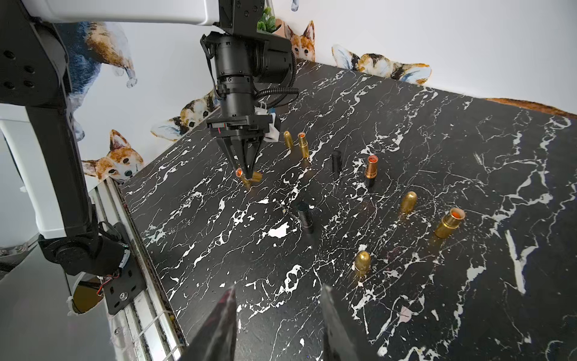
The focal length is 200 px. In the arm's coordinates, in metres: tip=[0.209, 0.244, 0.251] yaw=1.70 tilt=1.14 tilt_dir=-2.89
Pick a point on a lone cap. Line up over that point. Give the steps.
Lone cap: at (362, 262)
Going straight down, the gripper lands at: (325, 334)
Offset right in the picture ≈ 0.061 m
Offset up in the picture ≈ 0.067 m
Picture right, in the arm's axes = (cos(yaw), sin(yaw)) = (cos(1.70), sin(1.70)) = (-0.129, 0.992)
Picture up, in the arm's axes = (-sin(yaw), cos(yaw)) = (-0.992, -0.129)
Move = offset right × picture right + offset up × picture up = 0.061 × (-0.129, 0.992) + 0.067 × (-0.992, -0.129) = (-0.074, 0.052) m
New position = tip + move = (0.209, 0.244) + (-0.074, 0.052) = (0.135, 0.296) m
Length of the move = √((-0.074)² + 0.052²) = 0.090 m
Lined up before the move (within 0.02 m)? 0.090 ≥ 0.02, so no
